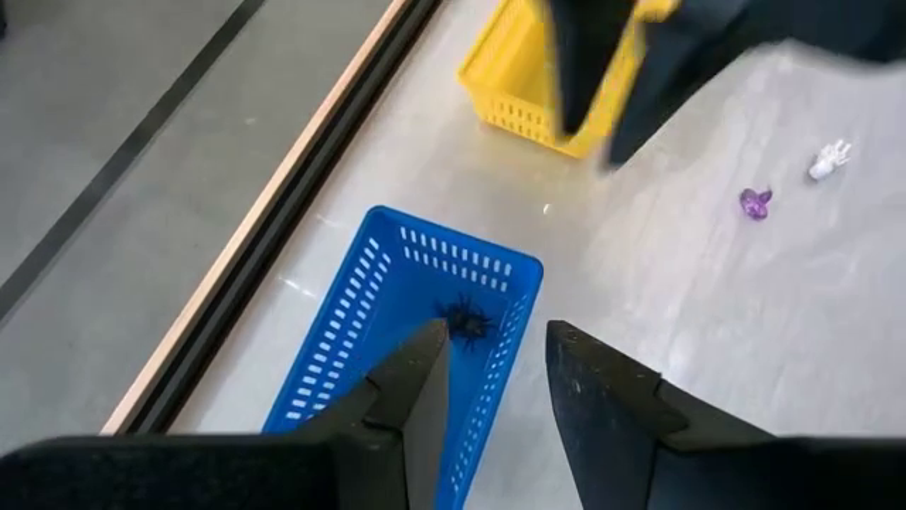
Would you say the purple trinket at 755,203 is left or right of the gripper? Tell me briefly. Right, judging by the image.
Give the straight-line distance between the black spider at 465,325 and the tool tip. Round it. Tell me briefly. Looks like 8 inches.
In this picture, the blue basket at 380,315 is left of the gripper or right? Answer in a sentence. I'm going with left.
